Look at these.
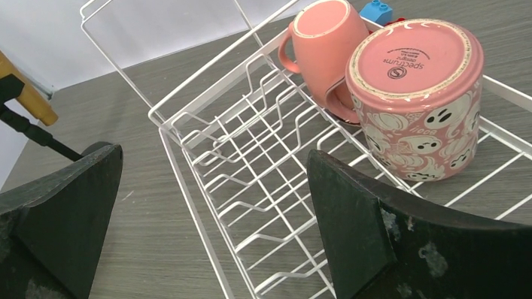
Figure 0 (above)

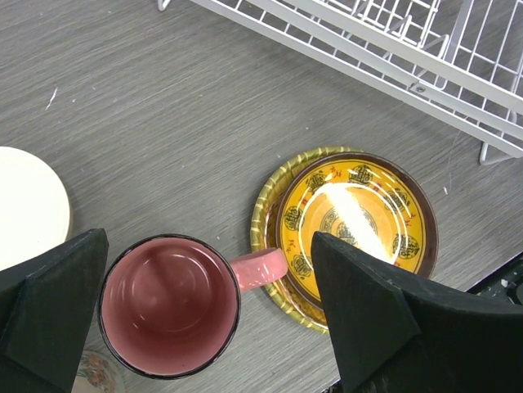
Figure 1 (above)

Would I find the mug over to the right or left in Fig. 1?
Left
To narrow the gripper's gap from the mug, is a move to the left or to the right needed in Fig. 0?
Right
